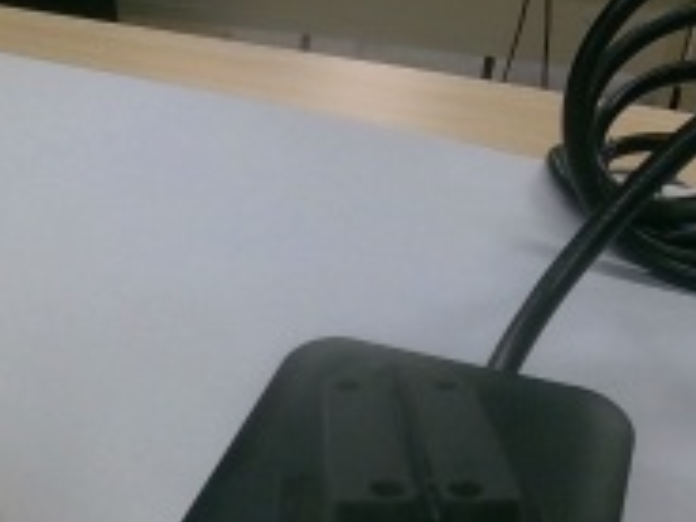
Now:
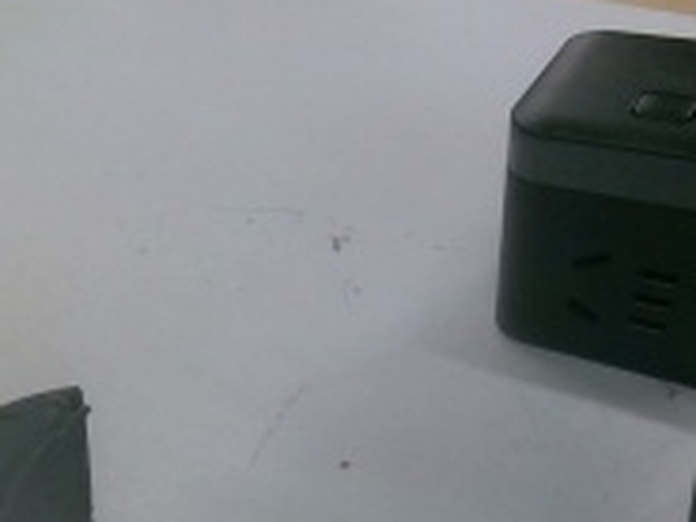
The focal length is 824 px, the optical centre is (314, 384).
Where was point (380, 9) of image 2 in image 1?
[160, 146]
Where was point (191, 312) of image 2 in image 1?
out of view
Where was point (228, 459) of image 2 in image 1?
out of view
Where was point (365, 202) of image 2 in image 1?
[86, 489]
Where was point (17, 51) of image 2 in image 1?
out of view
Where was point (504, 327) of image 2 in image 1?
out of view
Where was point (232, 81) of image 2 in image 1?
out of view
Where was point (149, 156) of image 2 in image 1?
out of view
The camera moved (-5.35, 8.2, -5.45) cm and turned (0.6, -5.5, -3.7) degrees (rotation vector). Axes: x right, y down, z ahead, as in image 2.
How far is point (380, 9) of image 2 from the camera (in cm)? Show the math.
In image 1: (160, 146)
Lens distortion: small
Without the rotation = (160, 146) rotated by (-0.6, 5.5, 3.7) degrees = (256, 151)
Shift in y = 151 - 9 = 142 px
Pixels from centre = 151 - 384 = -233 px
Depth = (focal length · move down - pixels from centre · move ahead) / shift = (824 · 8.2 - (-233) · (-5.45)) / 142 = (6756.8 - 1269.85) / 142 = 5486.95 / 142 = 38.6 cm
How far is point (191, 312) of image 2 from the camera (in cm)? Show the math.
In image 1: out of view, so can't triangulate
Depth ≈ 22.4 cm
